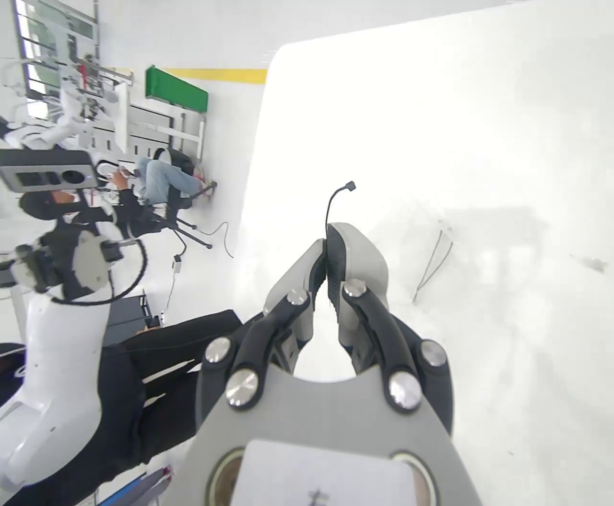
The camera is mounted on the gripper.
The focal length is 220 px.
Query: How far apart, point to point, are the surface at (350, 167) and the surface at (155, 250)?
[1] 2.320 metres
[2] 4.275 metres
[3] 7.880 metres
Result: [2]
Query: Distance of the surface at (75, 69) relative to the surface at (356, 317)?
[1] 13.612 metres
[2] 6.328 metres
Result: [2]
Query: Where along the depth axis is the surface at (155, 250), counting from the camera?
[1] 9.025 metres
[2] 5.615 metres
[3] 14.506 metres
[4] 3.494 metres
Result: [4]
